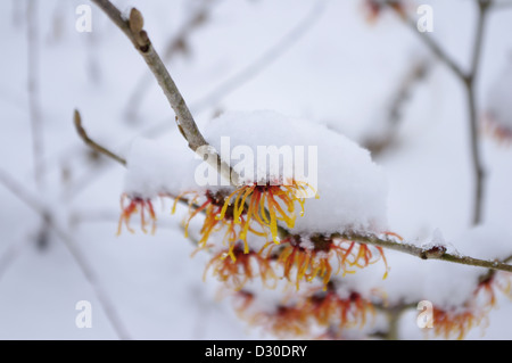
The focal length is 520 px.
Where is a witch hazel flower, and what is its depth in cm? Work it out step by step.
Pixel: (322, 257)
Opposite edges: (266, 256), (385, 257)
Size in pixels = sqrt((385 - 266)**2 + (257 - 256)**2) = 119 px
Actual size ~ 3.6 cm
Distance from the camera = focal length * actual size / size in pixels = 520 * 3.6 / 119 = 15.7 cm
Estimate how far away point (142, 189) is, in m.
0.170
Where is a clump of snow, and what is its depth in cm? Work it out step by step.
Pixel: (266, 130)
Opposite edges: (132, 146), (385, 184)
Size in pixels = sqrt((385 - 132)**2 + (184 - 146)**2) = 256 px
Actual size ~ 7.7 cm
Distance from the camera = focal length * actual size / size in pixels = 520 * 7.7 / 256 = 15.6 cm
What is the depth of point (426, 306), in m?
0.187
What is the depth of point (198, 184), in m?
0.151
